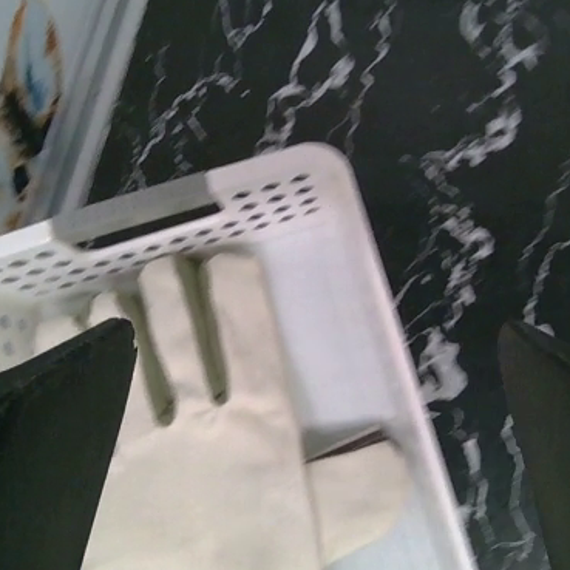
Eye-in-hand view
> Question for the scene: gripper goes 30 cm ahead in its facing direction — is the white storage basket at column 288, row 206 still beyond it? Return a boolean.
False
